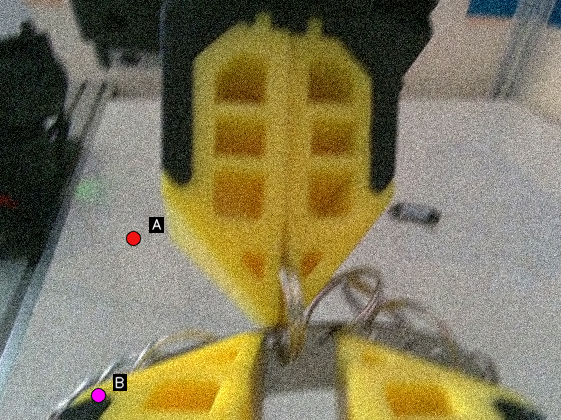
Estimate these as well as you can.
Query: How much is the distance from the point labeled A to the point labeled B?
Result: Approximately 31.8 cm.
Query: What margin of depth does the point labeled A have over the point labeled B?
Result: Approximately 30.2 cm.
